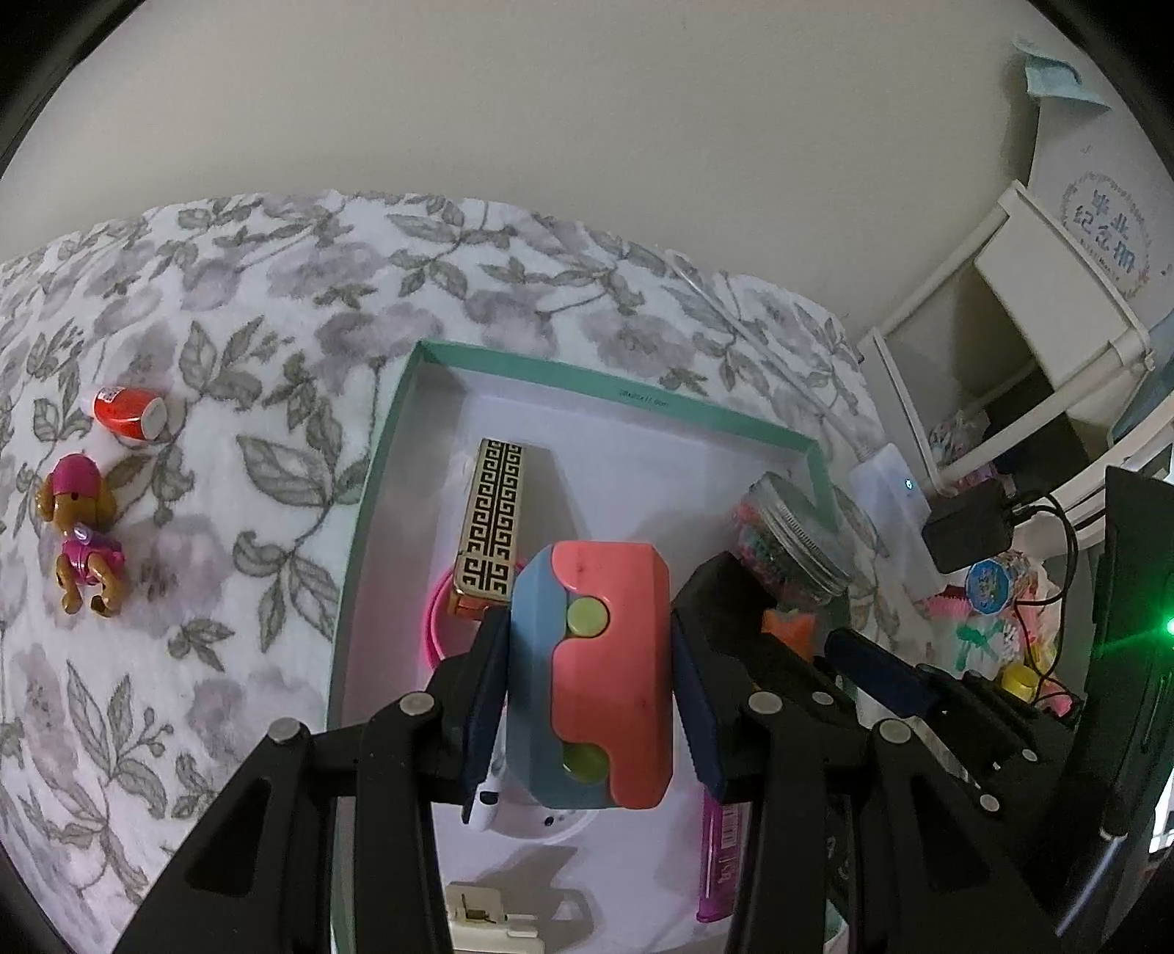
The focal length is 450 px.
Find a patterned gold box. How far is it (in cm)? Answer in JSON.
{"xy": [491, 525], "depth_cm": 15.9}
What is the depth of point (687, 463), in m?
0.239
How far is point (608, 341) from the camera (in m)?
0.261
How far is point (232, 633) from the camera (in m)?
0.138
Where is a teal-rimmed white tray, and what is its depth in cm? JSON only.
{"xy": [607, 384], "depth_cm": 21.5}
